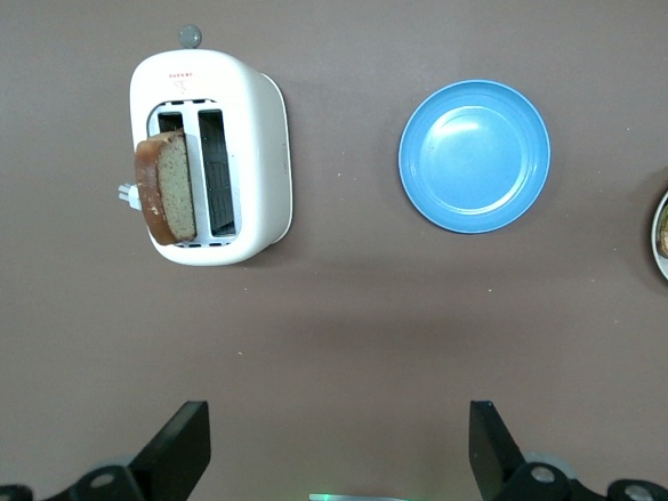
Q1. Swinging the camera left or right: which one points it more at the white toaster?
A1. left

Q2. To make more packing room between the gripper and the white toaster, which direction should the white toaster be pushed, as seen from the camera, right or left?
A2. left

